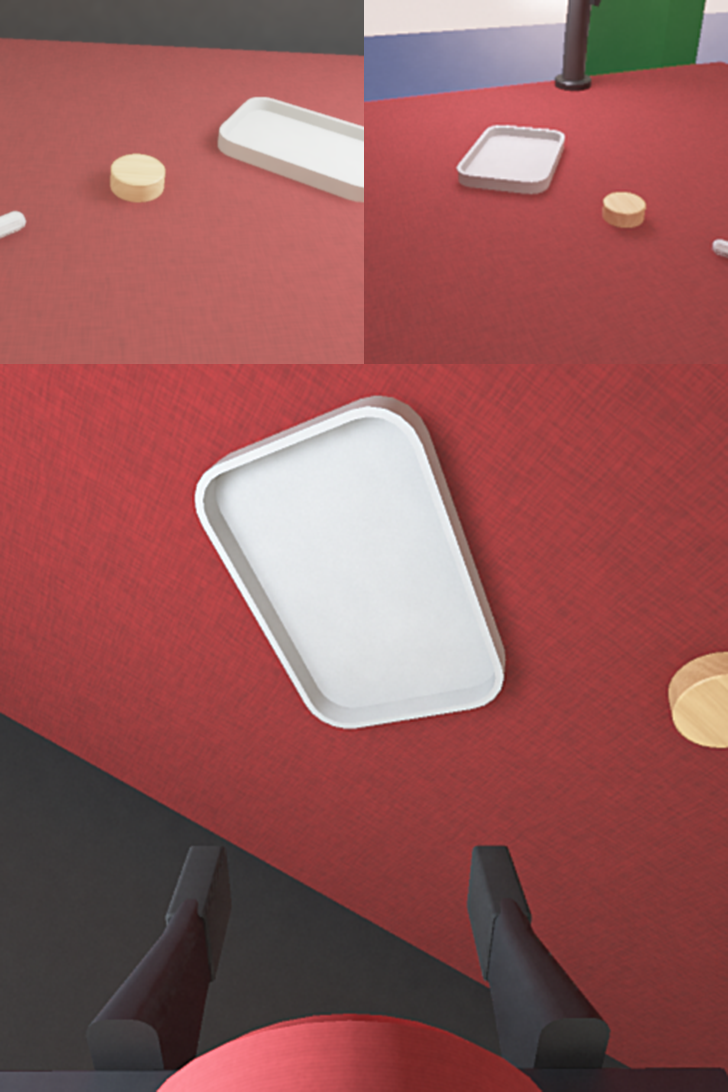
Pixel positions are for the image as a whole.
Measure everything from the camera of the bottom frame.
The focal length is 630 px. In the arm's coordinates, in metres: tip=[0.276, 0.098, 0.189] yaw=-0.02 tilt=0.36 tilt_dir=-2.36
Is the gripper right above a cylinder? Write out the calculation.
Cylinder: pixel (718, 700)
Spot straight below the gripper: (469, 478)
Gap right in the image ≈ 0.157 m
Gap up in the image ≈ -0.105 m
Image right, in the arm's axes = (cos(yaw), sin(yaw)) = (cos(-0.02), sin(-0.02)) = (1.000, -0.020)
Image up, in the arm's axes = (-sin(yaw), cos(yaw)) = (0.020, 1.000)
Move = gap right * image right + gap up * image up = 0.157 * (1.000, -0.020) + (-0.105) * (0.020, 1.000) = (0.155, -0.108) m
Goal = tip + move = (0.276, 0.098) + (0.155, -0.108) = (0.431, -0.010) m
Distance to move = sqrt(0.155^2 + (-0.108)^2) = 0.189 m
Lined up (within 0.02 m)? 0.189 >= 0.02, so no
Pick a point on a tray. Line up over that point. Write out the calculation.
Tray: pixel (357, 566)
Spot straight below the gripper: (469, 478)
Gap right in the image ≈ -0.062 m
Gap up in the image ≈ -0.060 m
Image right, in the arm's axes = (cos(yaw), sin(yaw)) = (cos(-0.02), sin(-0.02)) = (1.000, -0.020)
Image up, in the arm's axes = (-sin(yaw), cos(yaw)) = (0.020, 1.000)
Move = gap right * image right + gap up * image up = -0.062 * (1.000, -0.020) + (-0.060) * (0.020, 1.000) = (-0.063, -0.059) m
Goal = tip + move = (0.276, 0.098) + (-0.063, -0.059) = (0.213, 0.039) m
Distance to move = sqrt((-0.063)^2 + (-0.059)^2) = 0.086 m
Lined up before the move (within 0.02 m)? 0.086 >= 0.02, so no
